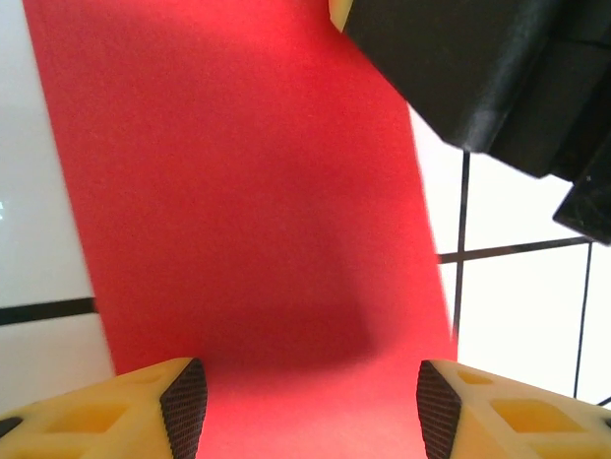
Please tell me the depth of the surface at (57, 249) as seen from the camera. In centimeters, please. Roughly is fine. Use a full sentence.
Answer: The camera sees the surface at (57, 249) at a depth of 8 cm.
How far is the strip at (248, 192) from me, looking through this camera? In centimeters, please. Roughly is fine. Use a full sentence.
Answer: In camera coordinates, the strip at (248, 192) has a depth of 10 cm.
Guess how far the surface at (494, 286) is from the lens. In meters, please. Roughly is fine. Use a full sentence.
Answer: The distance between the lens and the surface at (494, 286) is 0.16 m.
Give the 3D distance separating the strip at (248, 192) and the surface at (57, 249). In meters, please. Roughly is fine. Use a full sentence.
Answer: Measured in 3D, the distance from the strip at (248, 192) to the surface at (57, 249) is 0.05 m.
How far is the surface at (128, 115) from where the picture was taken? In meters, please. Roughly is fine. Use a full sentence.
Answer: From the viewpoint of this photo, the surface at (128, 115) is 0.09 m away.
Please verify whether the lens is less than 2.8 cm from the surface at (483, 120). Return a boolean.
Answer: false
